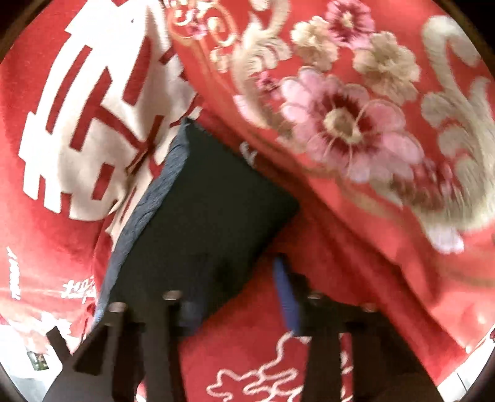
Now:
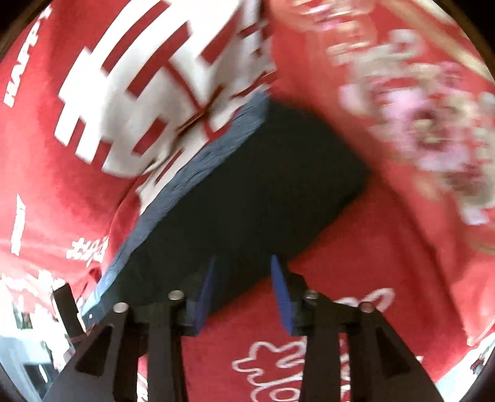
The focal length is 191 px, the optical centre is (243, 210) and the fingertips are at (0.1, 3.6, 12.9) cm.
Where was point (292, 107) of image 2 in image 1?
[216, 129]
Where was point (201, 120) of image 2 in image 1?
[148, 155]
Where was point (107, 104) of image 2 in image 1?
[59, 159]
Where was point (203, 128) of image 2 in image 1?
[149, 163]
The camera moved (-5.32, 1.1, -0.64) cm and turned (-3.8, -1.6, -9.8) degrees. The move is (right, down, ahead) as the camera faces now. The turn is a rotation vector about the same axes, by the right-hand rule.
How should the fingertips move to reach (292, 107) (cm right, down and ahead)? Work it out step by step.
Same point in image 1: (216, 129)
Lens distortion: too large to triangulate
Estimated depth ~ 16.2 cm
Right of the camera ~ 4.8 cm
Down from the camera ~ -10.0 cm
Offset = (right, down, depth) - fingertips = (4.8, -10.0, 16.2) - (0.1, 3.6, 12.9) = (4.7, -13.6, 3.3) cm
Would the fingertips close on that exact spot? no
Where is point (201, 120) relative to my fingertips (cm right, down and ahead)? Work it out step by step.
Same point in image 1: (148, 155)
Lens distortion: too large to triangulate
Estimated depth ~ 24.5 cm
Right of the camera ~ -6.0 cm
Down from the camera ~ -12.8 cm
Offset = (right, down, depth) - fingertips = (-6.0, -12.8, 24.5) - (0.1, 3.6, 12.9) = (-6.1, -16.4, 11.6) cm
Would the fingertips close on that exact spot? no
